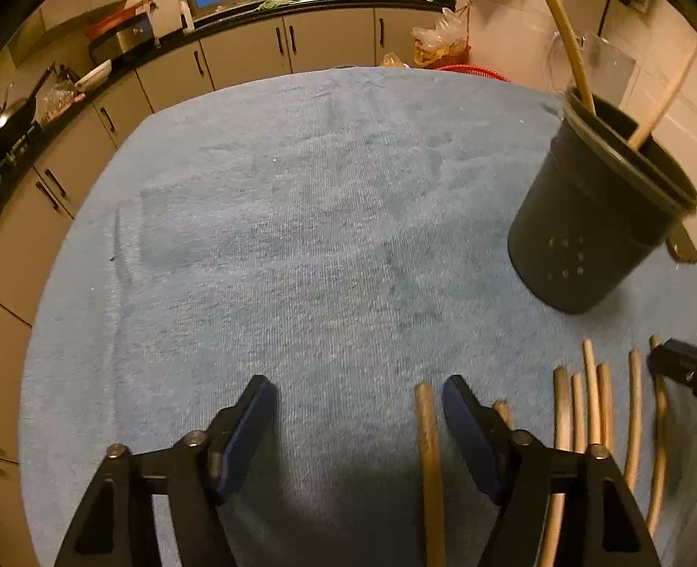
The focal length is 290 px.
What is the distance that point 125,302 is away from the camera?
0.481ft

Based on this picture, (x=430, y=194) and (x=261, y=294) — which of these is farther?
(x=430, y=194)

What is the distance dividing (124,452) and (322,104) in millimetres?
306

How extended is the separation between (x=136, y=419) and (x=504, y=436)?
16.6 centimetres

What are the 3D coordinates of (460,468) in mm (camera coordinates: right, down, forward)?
(47, 77, 98)

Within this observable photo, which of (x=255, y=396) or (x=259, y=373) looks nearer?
(x=255, y=396)

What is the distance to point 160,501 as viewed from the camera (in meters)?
0.090

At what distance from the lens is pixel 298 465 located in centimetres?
10.3

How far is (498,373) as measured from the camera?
118 mm

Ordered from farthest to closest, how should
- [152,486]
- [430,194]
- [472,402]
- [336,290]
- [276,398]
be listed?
[430,194] → [336,290] → [276,398] → [472,402] → [152,486]

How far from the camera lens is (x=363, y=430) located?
4.32 inches

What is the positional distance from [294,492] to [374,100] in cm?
32.0

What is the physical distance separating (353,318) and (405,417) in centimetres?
5.1

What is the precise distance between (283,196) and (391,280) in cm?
9.2

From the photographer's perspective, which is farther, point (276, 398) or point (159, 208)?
point (159, 208)

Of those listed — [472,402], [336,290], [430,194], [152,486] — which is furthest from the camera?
[430,194]

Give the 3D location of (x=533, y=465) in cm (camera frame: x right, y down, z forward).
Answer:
(4.9, 4.7, 5.5)

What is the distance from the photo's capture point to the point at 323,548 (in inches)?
3.26

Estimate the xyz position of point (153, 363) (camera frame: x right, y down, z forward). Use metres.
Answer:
(-0.105, 0.040, 0.127)

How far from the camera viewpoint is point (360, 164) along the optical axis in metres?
0.195

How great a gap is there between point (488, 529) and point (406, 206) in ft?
0.589

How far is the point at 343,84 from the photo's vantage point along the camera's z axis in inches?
11.18

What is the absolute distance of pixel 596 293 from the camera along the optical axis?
107mm
